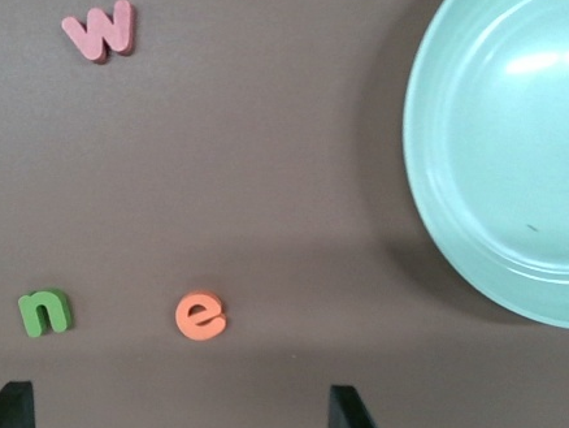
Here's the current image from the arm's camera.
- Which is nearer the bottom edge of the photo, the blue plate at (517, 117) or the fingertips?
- the fingertips
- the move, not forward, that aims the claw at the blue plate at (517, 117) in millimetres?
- 160 mm to the right / 97 mm up
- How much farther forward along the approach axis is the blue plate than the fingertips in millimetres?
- 95 mm
